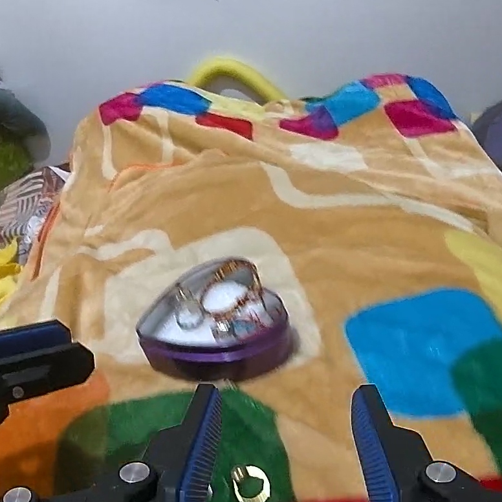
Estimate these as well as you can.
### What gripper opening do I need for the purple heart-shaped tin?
97 millimetres

